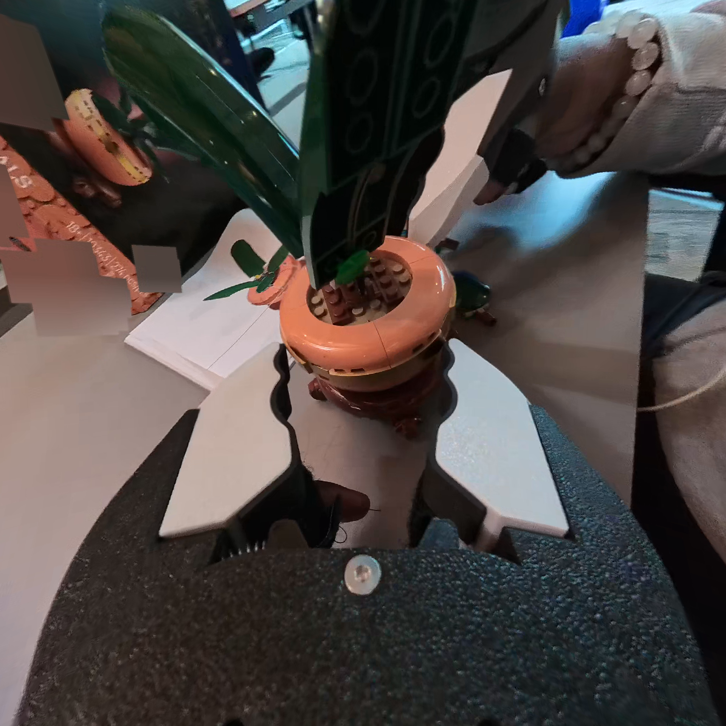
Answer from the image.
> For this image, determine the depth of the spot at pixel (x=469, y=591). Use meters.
0.047
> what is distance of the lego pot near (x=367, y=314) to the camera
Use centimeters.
12.7
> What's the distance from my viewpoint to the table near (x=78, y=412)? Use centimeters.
24.0
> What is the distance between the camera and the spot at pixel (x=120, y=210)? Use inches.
10.2
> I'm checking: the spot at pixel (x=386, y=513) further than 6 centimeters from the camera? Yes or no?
Yes.
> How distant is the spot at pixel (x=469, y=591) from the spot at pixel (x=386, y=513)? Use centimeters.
10.7
